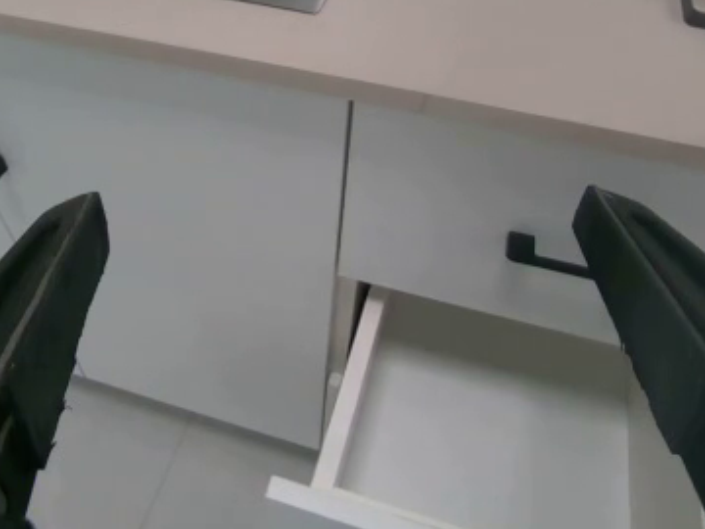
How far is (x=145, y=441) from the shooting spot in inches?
40.67

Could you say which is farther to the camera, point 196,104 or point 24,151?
point 24,151

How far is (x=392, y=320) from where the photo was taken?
2.588ft

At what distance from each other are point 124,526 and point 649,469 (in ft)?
2.407

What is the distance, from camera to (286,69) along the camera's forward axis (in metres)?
0.414

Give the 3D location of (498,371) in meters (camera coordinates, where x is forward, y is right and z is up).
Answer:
(0.765, 0.165, -0.122)

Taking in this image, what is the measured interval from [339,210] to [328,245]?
5.0cm

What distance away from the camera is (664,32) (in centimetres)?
49.0

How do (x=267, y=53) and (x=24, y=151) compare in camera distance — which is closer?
(x=267, y=53)

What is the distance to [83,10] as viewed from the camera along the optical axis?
43.5 cm

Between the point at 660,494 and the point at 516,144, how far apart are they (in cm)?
37.9

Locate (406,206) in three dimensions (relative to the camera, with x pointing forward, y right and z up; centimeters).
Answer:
(51.5, 4.1, 4.7)

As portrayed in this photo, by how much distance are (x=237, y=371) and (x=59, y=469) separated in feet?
1.356

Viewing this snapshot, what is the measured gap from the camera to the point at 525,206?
486mm

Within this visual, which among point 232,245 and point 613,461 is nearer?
point 232,245

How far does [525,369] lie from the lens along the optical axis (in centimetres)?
76.8

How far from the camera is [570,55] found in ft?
1.487

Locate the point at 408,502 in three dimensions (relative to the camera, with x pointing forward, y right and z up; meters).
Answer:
(0.666, 0.054, -0.240)

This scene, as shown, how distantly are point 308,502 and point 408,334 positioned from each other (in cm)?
32.3

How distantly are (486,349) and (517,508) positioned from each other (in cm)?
18.0

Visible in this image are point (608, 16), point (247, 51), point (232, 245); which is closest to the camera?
point (247, 51)

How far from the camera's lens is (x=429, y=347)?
30.42 inches

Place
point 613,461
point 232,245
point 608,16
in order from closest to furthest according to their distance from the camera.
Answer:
point 608,16
point 232,245
point 613,461
